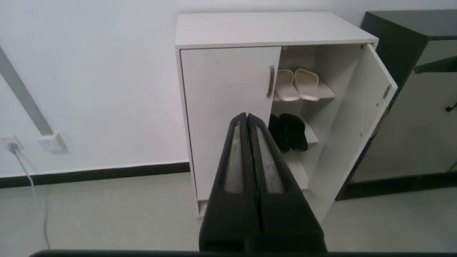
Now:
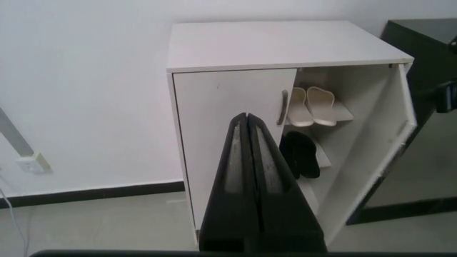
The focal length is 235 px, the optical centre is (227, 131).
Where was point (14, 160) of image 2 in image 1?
[36, 138]
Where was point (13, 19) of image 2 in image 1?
[45, 11]
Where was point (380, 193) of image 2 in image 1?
[363, 167]
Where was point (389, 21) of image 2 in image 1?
[367, 12]
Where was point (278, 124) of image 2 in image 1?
[267, 96]
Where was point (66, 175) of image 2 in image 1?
[81, 154]
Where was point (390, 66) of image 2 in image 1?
[361, 47]
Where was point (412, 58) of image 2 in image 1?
[377, 39]
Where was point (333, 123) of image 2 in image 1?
[317, 99]
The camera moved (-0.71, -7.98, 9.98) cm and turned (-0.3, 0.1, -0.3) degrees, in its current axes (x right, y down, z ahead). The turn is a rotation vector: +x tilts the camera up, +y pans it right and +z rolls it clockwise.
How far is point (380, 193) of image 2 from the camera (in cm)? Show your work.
Match in image 1: (363, 167)
Lens distortion: small
Corrected for the turn = (363, 167) rotated by (0.3, -0.1, 0.3) degrees = (362, 166)
Parallax in y = 166 - 193 = -27 px
Pixels from centre = 166 - 131 = 35 px
Depth = (focal length · move down - pixels from centre · move ahead) / parallax = (235 · (-7.98) - 35 · 9.98) / (-27) = (-1875.3 - 349.3) / (-27) = -2224.6 / (-27) = 82.4 cm
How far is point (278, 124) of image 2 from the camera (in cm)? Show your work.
Match in image 1: (267, 96)
Lens distortion: small
Corrected for the turn = (267, 96) rotated by (0.3, -0.1, 0.3) degrees = (267, 95)
Parallax in y = 95 - 124 = -29 px
Pixels from centre = 95 - 131 = -36 px
Depth = (focal length · move down - pixels from centre · move ahead) / parallax = (235 · (-7.98) - (-36) · 9.98) / (-29) = (-1875.3 - (-359.28)) / (-29) = -1516.02 / (-29) = 52.3 cm
